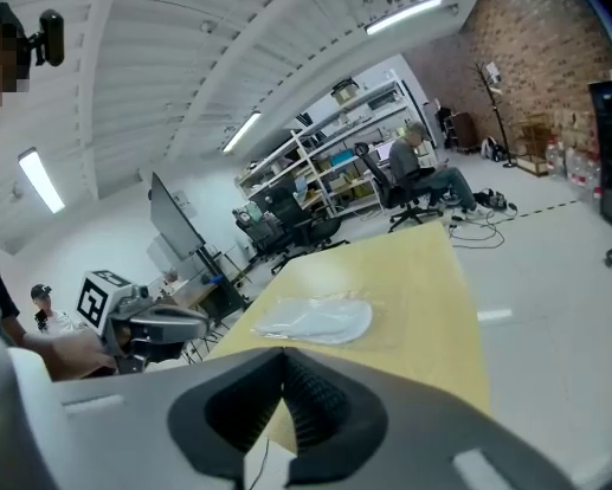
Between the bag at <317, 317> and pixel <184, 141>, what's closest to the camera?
the bag at <317, 317>

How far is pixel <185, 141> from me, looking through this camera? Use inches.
95.2 inches

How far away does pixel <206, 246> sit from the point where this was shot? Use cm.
307.6 centimetres

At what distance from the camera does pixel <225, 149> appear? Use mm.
3275 millimetres

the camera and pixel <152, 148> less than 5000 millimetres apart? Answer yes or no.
yes

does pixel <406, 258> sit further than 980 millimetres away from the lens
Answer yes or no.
no

